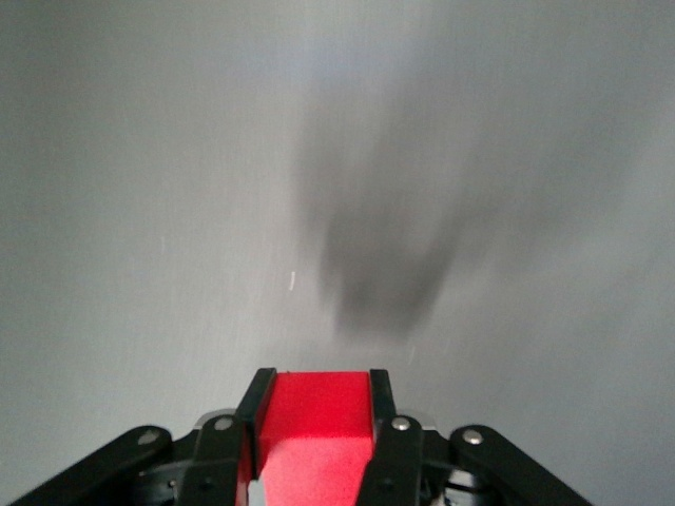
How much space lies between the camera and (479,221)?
6.97 inches

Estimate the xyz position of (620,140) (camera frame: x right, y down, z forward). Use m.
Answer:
(0.113, -0.046, 0.163)

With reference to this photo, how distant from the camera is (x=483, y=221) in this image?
17.7cm

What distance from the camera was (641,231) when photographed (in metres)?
0.173

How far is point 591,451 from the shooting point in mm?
208

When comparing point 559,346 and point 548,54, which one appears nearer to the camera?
point 548,54

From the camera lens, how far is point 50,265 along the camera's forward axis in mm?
197

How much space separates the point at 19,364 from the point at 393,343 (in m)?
0.199

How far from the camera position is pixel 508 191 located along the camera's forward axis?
0.566 ft

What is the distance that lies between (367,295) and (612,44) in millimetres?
139

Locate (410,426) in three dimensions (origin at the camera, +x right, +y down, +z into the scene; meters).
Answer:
(0.020, 0.049, 0.116)

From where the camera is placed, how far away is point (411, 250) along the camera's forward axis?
0.183 meters

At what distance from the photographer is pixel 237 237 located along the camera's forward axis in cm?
18.7

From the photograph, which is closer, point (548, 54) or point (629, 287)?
point (548, 54)

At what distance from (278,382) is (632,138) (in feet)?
0.552

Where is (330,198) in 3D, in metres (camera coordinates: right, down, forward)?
(-0.004, -0.024, 0.178)

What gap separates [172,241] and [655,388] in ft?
0.789

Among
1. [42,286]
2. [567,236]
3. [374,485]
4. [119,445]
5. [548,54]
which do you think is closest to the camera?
[374,485]

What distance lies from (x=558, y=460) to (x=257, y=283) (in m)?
0.180

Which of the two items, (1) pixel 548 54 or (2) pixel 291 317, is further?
(2) pixel 291 317

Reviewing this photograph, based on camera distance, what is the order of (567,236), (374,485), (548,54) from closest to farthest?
(374,485), (548,54), (567,236)

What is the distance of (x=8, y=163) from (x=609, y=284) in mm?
276

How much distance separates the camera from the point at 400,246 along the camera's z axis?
183mm
